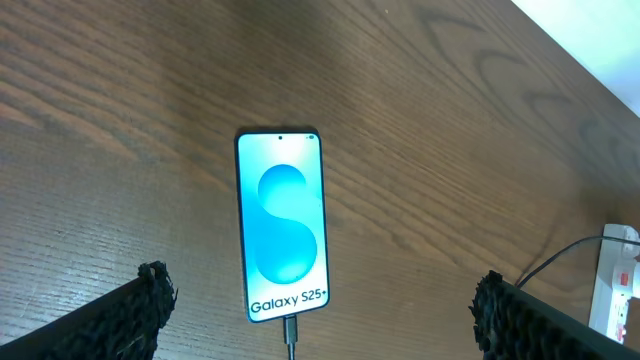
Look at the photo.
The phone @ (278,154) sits 190mm from the gripper's fingertips.
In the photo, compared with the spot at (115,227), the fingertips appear lower.
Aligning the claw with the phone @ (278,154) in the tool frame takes 37mm to the left and 29mm down.
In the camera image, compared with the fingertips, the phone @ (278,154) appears higher.
